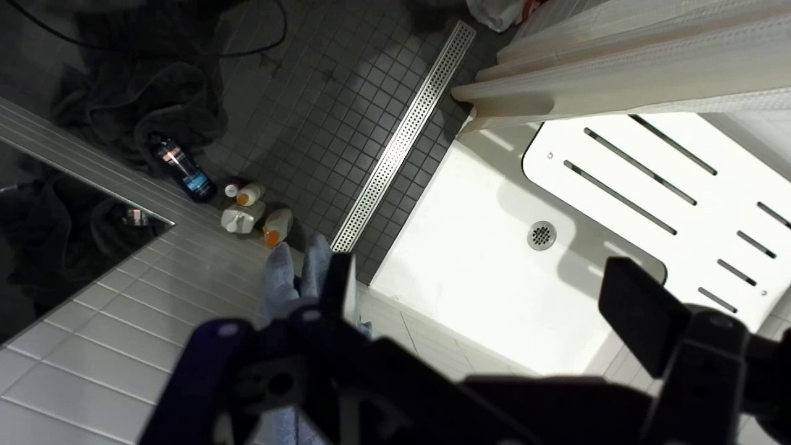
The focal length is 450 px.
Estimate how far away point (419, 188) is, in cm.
159.4
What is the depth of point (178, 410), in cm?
8.1
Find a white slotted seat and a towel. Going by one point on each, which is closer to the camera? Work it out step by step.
White slotted seat: at (649, 185), depth ≈ 114.3 cm
Towel: at (281, 272), depth ≈ 85.2 cm
Depths: 85.2 < 114.3
Closer to the camera: towel
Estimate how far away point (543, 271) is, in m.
1.736
